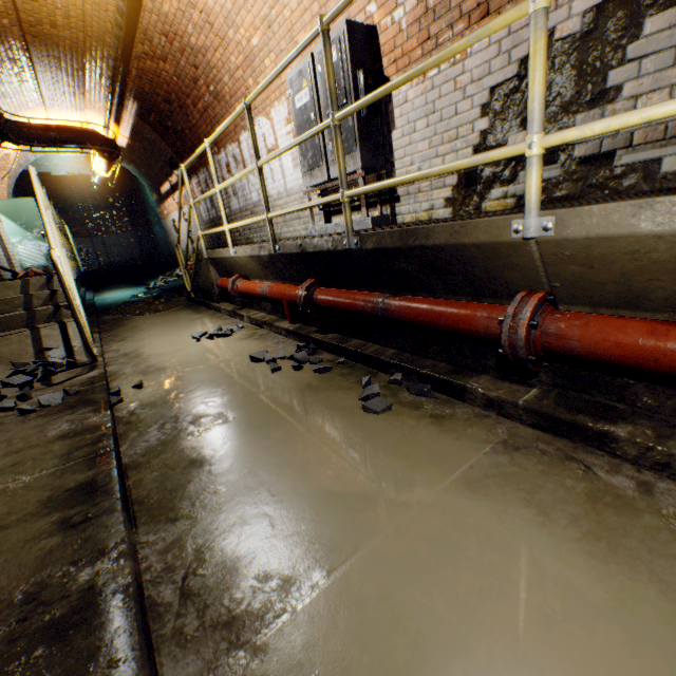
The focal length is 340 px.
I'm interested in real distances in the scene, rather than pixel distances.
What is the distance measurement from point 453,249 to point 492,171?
156 cm

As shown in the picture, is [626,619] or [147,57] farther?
[147,57]

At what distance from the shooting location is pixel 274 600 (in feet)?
3.39

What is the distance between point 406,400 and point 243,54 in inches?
222

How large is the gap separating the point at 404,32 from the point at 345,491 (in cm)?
385

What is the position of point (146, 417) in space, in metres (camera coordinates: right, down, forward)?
(-1.32, 0.55, 2.33)

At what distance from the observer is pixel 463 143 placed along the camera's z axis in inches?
117

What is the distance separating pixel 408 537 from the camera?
1.17 meters

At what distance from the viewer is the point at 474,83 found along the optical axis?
9.04 ft

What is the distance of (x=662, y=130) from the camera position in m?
2.00

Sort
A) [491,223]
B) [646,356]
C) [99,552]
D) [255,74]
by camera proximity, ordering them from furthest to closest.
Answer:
1. [255,74]
2. [491,223]
3. [646,356]
4. [99,552]

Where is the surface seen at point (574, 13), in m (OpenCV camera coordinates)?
(1.50, -2.06, 2.14)

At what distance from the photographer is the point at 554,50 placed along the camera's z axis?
2.29 meters

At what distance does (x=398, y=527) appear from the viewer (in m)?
1.21

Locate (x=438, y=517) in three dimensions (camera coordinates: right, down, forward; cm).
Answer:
(37, 65, 123)

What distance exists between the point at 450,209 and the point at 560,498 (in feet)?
8.91

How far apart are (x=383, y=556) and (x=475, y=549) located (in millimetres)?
298

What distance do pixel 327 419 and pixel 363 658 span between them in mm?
1164

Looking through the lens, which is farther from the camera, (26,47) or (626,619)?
(26,47)

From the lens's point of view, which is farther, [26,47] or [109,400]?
[26,47]

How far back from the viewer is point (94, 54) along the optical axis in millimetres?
6445

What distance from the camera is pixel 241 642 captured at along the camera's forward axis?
938 mm

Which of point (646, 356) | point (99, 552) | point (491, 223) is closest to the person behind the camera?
point (99, 552)
